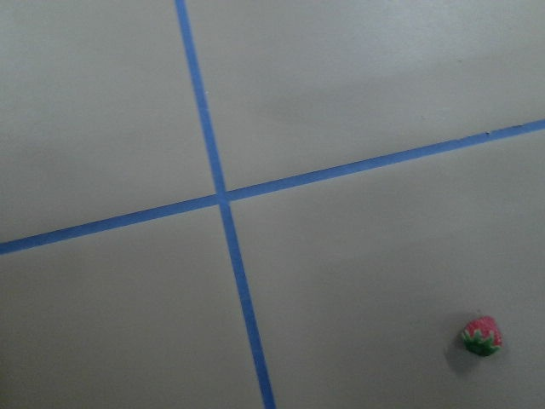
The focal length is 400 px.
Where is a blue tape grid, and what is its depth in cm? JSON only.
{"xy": [224, 196], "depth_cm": 36.3}
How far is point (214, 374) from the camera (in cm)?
34.4
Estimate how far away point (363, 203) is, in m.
0.371
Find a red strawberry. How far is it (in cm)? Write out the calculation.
Location: (481, 336)
Endpoints: (465, 344), (499, 330)
Apparent size = sqrt((499 - 465)**2 + (344 - 330)**2) = 37 px
Actual size ~ 3.1 cm
Distance from the camera = focal length * actual size / apparent size = 400 * 3.1 / 37 = 33.5 cm
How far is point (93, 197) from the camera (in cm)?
35.5
